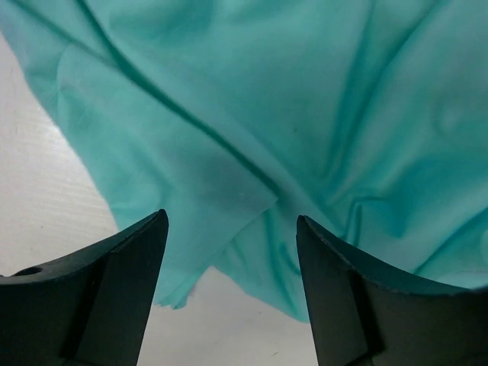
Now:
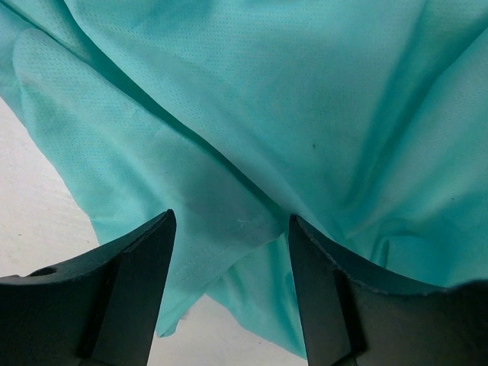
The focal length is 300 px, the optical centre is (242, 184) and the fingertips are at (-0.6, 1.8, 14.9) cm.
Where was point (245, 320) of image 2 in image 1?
[247, 287]
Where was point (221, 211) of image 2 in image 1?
[225, 187]
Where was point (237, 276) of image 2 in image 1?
[238, 247]
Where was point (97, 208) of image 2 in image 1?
[116, 195]
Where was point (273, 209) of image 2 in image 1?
[268, 182]
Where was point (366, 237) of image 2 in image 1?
[342, 204]
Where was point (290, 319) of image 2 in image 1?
[283, 282]
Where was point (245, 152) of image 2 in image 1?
[243, 137]
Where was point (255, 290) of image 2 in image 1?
[256, 256]
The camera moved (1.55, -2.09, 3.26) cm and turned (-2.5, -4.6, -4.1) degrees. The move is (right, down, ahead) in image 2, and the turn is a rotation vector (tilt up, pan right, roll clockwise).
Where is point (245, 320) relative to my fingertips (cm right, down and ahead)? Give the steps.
Match in image 1: (247, 287)
Lens distortion: small
Corrected for the turn = (247, 287) rotated by (2.5, 4.6, 4.1) degrees = (264, 274)
Parallax in y = 274 - 320 = -46 px
Pixels from centre = 274 - 184 = 90 px
Depth = (focal length * move down - pixels from centre * move ahead) / parallax = (300 * (-2.09) - 90 * 3.26) / (-46) = (-627 - 293.4) / (-46) = -920.4 / (-46) = 20.0 cm
Right of the camera = (x - centre x) * depth / focal length = (245 - 242) * 20.0 / 300 = 0.2 cm
Down from the camera = (y - centre y) * depth / focal length = (320 - 184) * 20.0 / 300 = 9.1 cm
From the fingertips = (right, down, depth) - fingertips = (0.2, 9.1, 20.0) - (-0.6, 1.8, 14.9) = (0.8, 7.3, 5.1) cm
Would closing now pinch that exact spot? no
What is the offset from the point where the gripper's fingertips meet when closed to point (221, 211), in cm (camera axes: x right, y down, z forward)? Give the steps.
Match in image 1: (225, 187)
Lens distortion: small
Corrected for the turn = (225, 187) rotated by (2.5, 4.6, 4.1) degrees = (249, 174)
Parallax in y = 174 - 211 = -37 px
Pixels from centre = 174 - 184 = -10 px
Depth = (focal length * move down - pixels from centre * move ahead) / parallax = (300 * (-2.09) - (-10) * 3.26) / (-37) = (-627 - (-32.6)) / (-37) = -594.4 / (-37) = 16.1 cm
Right of the camera = (x - centre x) * depth / focal length = (221 - 242) * 16.1 / 300 = -1.1 cm
Down from the camera = (y - centre y) * depth / focal length = (211 - 184) * 16.1 / 300 = 1.4 cm
From the fingertips = (right, down, depth) - fingertips = (-1.1, 1.4, 16.1) - (-0.6, 1.8, 14.9) = (-0.5, -0.4, 1.2) cm
Would closing now pinch that exact spot? maybe
